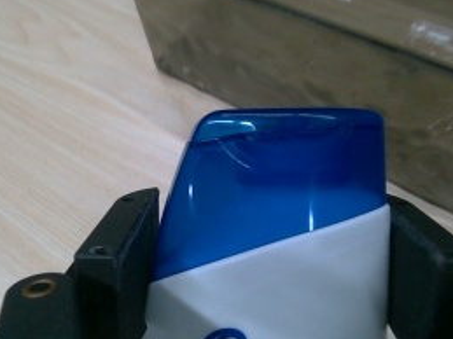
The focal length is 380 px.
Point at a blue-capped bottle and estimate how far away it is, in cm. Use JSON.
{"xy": [266, 299], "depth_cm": 7.8}
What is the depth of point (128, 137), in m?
0.213
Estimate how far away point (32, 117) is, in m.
0.225
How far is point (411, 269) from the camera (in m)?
0.077
